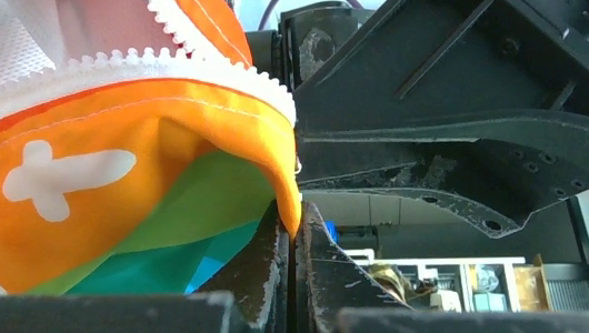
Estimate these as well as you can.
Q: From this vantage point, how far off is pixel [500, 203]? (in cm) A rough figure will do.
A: 21 cm
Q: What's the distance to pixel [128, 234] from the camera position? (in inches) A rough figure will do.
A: 5 in
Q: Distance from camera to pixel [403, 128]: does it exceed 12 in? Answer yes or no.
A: No
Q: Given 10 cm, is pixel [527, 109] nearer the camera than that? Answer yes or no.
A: No
